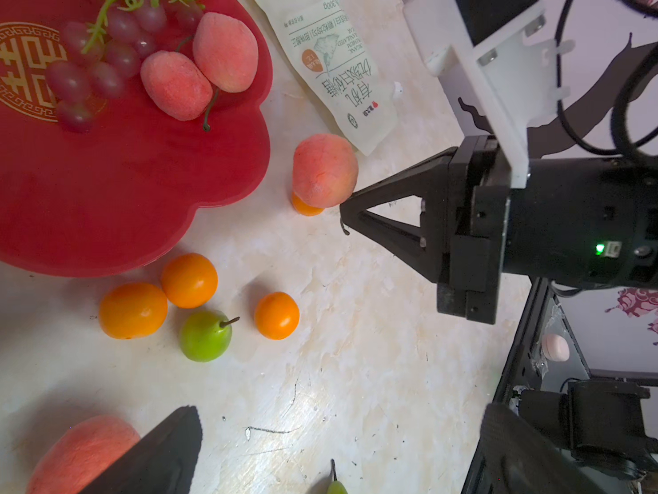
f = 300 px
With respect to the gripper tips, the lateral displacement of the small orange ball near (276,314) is 42 millimetres to the left.
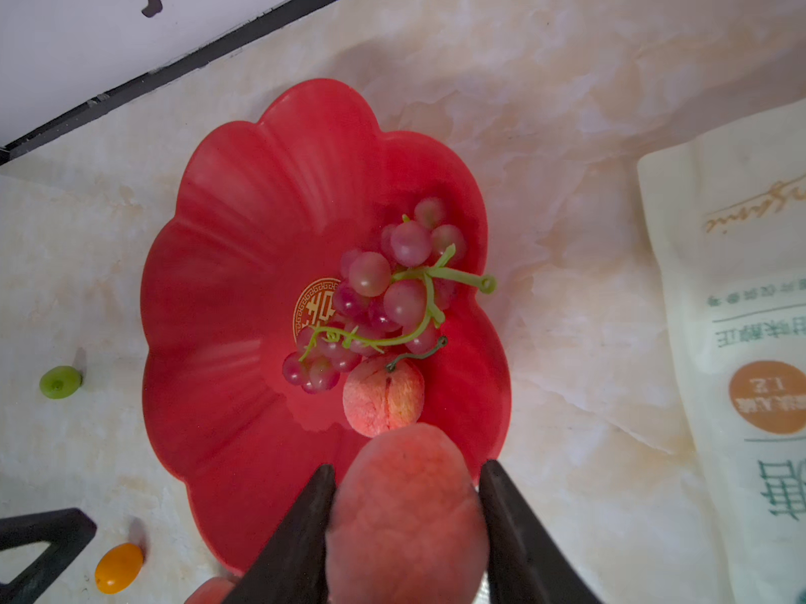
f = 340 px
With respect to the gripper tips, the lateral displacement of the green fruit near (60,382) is 355 millimetres to the left.
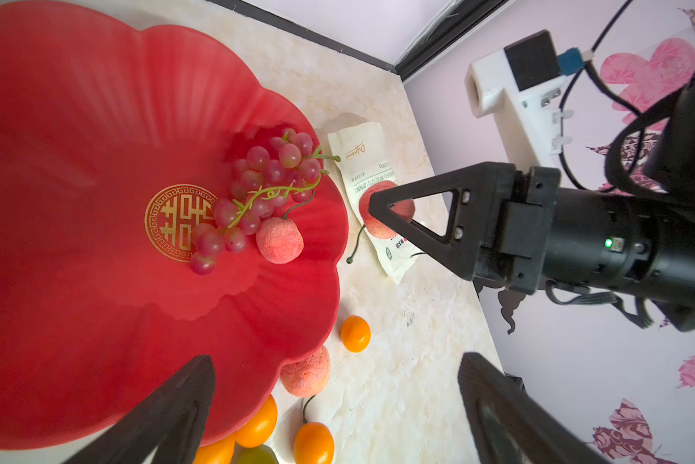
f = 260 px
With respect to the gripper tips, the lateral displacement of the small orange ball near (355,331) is 24 millimetres to the right.
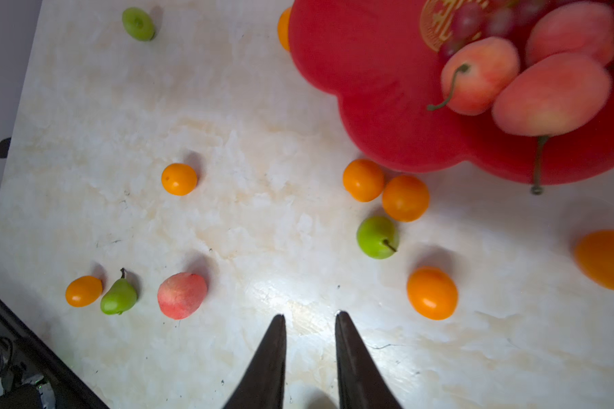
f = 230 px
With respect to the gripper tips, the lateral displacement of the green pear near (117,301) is 209 millimetres to the left.
